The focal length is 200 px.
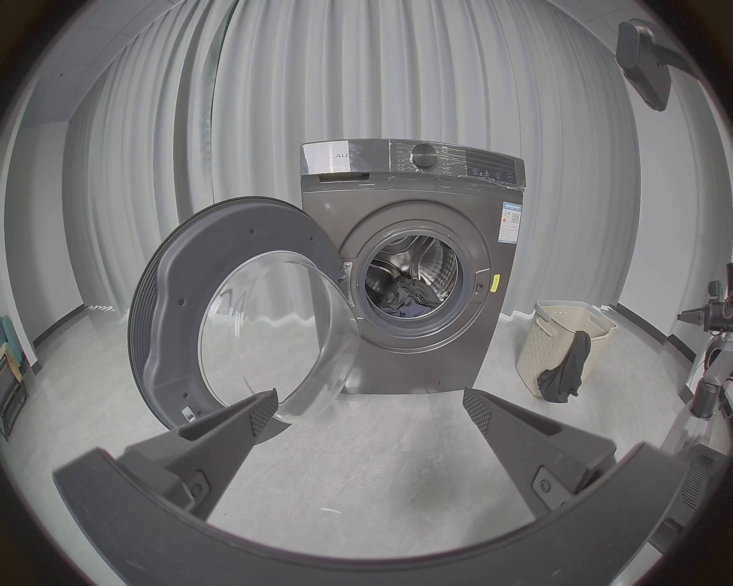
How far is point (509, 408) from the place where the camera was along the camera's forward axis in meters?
0.063

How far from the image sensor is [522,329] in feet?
3.564

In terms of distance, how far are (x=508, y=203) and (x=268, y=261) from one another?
577mm

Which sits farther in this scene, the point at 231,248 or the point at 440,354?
the point at 440,354

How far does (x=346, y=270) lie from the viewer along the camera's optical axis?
1.737 feet

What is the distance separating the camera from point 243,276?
24.6 cm

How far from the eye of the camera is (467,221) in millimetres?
464

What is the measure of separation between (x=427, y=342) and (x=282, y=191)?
3.194ft

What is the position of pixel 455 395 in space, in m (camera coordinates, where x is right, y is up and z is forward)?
(0.360, -0.423, 0.705)

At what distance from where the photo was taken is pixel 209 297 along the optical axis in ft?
0.677

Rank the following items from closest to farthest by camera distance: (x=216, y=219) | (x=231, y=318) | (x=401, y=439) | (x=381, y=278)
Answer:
(x=216, y=219)
(x=231, y=318)
(x=401, y=439)
(x=381, y=278)

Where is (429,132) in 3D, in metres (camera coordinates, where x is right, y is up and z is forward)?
(0.314, 0.794, 0.793)

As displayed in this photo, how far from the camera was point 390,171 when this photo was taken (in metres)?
0.409

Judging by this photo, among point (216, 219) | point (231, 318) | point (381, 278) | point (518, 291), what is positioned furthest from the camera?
point (518, 291)

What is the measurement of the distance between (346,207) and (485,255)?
396mm

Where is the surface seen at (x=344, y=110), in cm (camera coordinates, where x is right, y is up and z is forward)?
(-10.4, 87.5, 74.4)

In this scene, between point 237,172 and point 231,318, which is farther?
point 237,172

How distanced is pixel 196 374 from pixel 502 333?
4.577 feet

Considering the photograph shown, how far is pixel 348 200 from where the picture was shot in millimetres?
450

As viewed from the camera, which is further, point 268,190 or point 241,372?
point 268,190

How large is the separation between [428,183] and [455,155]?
0.333 ft

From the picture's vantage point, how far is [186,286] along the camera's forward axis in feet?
0.580

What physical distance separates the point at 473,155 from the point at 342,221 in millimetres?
373
